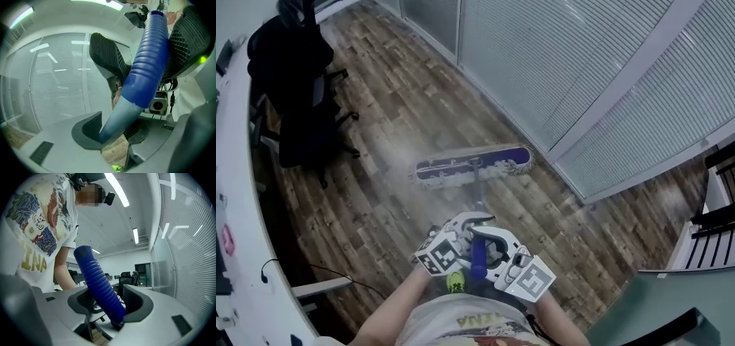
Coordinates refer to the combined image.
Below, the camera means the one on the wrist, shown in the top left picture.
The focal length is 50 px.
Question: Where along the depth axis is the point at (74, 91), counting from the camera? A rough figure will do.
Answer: Roughly 82 cm.

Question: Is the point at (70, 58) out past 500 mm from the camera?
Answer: Yes

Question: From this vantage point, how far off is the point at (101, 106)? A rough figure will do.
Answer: I'd say 103 cm.

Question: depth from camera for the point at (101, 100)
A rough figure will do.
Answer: It's roughly 104 cm from the lens.

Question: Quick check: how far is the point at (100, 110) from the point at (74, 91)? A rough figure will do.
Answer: Somewhere around 64 cm.

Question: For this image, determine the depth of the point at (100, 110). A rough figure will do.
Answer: Approximately 102 cm.

